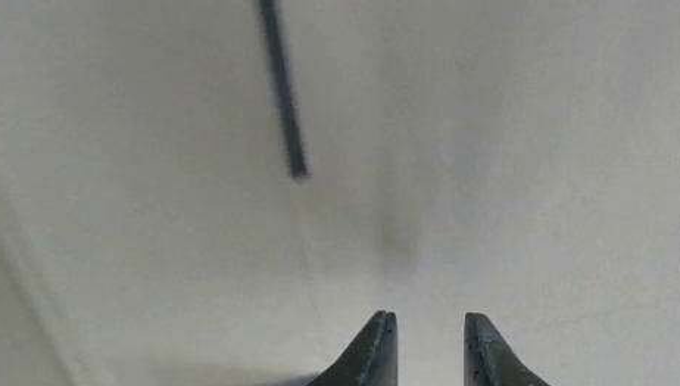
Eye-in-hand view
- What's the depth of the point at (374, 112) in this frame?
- 15.1 cm
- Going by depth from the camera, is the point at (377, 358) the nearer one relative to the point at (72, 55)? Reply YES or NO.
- YES
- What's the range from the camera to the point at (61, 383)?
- 16.8 cm
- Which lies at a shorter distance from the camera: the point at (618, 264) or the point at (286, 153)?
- the point at (286, 153)
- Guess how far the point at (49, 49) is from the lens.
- 13.8 cm
